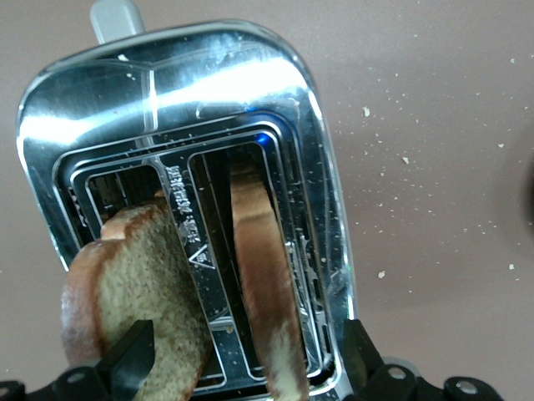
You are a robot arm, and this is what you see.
As seen from the camera, a string stretched from the gripper to the toaster would run in which direction, right or left?
left
Which half of the frame is the better place to drop a tool that must not touch the toaster, left or right?
right
